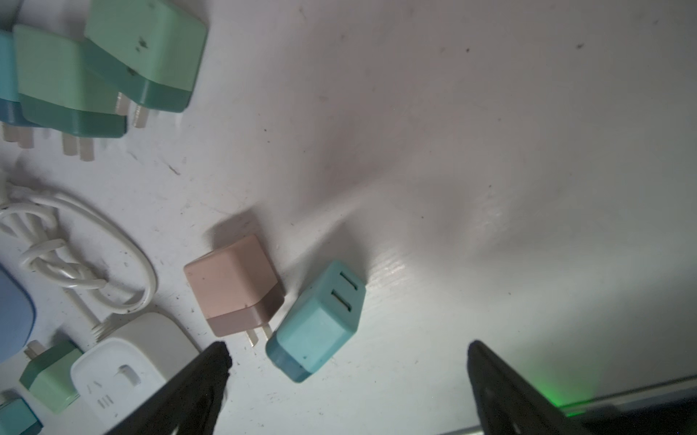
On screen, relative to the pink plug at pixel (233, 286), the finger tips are lower.
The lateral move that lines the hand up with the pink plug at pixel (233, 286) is 6 cm to the left.
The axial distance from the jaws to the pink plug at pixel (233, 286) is 4 cm.
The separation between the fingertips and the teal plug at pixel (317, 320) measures 2 cm.
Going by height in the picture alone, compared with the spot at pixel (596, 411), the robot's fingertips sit higher.
